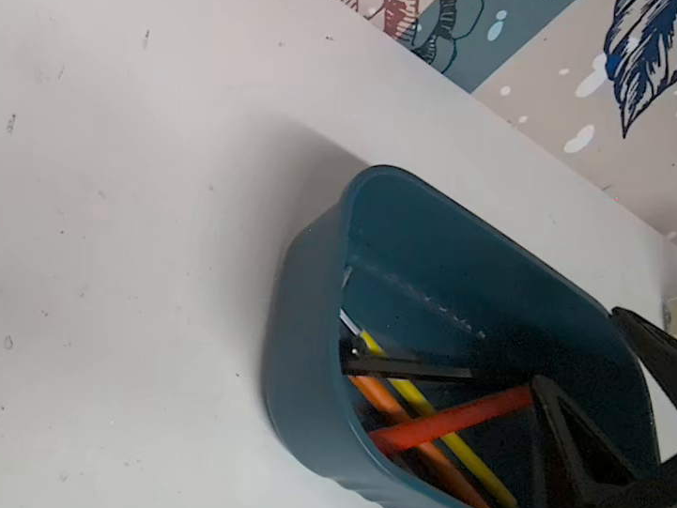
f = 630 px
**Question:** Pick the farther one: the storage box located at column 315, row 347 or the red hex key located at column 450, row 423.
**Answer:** red hex key

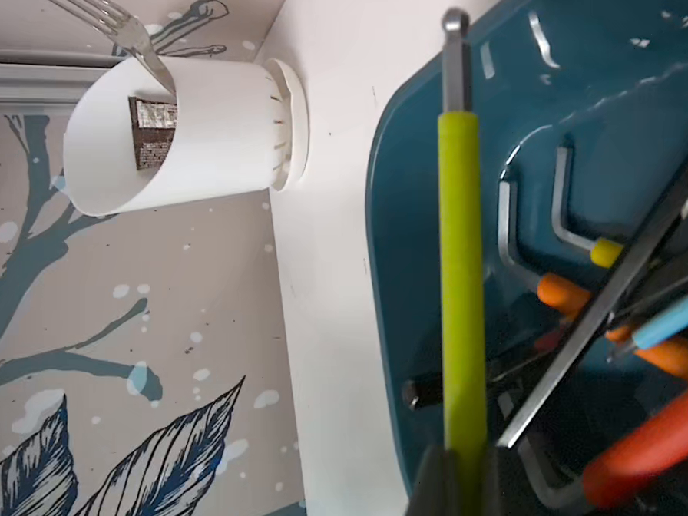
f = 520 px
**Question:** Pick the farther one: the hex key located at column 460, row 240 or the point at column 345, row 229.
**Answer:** point at column 345, row 229

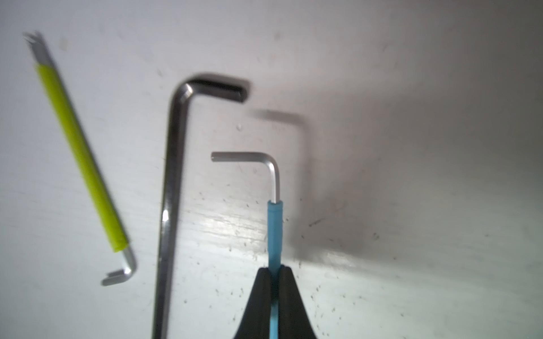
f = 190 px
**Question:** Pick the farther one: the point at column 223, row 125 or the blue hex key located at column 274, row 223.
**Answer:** point at column 223, row 125

